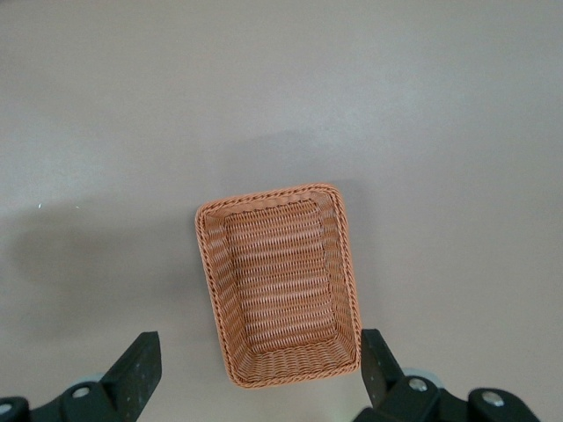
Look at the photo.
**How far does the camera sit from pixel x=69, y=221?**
63 centimeters

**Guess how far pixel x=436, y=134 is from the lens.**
59 centimeters

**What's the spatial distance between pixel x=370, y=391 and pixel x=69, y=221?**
66 centimeters

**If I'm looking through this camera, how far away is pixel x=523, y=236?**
61 centimeters

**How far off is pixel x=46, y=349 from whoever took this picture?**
67 centimeters

